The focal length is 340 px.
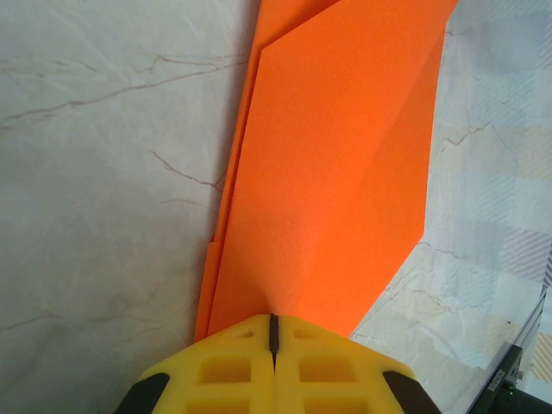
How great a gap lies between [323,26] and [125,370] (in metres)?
0.09

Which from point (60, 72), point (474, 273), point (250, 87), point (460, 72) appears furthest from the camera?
point (474, 273)

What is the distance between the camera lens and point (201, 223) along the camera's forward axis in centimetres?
7.4

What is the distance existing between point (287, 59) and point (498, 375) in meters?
0.43

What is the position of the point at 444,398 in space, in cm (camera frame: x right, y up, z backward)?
(12.7, -13.9, -24.5)

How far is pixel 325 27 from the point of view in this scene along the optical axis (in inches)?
3.30

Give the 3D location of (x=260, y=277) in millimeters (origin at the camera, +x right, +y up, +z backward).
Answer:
(-3, -18, -86)

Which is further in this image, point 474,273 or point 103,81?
point 474,273

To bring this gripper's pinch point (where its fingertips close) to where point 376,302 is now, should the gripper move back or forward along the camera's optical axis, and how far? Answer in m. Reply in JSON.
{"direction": "forward", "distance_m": 0.047}

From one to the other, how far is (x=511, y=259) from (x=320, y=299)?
299 millimetres

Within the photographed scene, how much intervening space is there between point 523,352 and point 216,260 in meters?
0.60

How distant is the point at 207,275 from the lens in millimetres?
77

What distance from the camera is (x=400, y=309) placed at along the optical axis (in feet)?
0.52

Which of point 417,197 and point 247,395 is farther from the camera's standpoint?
point 417,197

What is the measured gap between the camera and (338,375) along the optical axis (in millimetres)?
72

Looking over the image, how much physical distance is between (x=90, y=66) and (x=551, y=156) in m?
0.46

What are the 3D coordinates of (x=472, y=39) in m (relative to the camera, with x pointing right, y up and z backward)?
(0.095, 0.080, -0.158)

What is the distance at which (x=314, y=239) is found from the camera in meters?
0.10

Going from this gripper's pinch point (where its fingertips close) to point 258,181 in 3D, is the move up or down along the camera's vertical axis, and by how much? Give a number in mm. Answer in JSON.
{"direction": "up", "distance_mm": 41}

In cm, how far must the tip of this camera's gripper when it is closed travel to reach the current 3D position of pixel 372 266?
5.3

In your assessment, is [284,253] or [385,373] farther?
[284,253]

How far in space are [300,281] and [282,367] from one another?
33mm

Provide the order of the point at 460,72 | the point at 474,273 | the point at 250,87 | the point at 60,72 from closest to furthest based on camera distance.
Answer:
1. the point at 60,72
2. the point at 250,87
3. the point at 460,72
4. the point at 474,273

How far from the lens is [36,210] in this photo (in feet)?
0.17

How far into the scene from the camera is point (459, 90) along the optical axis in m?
0.16

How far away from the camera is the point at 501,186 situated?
0.801 feet

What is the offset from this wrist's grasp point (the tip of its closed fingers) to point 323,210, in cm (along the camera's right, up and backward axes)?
(1.4, 3.4, -0.3)
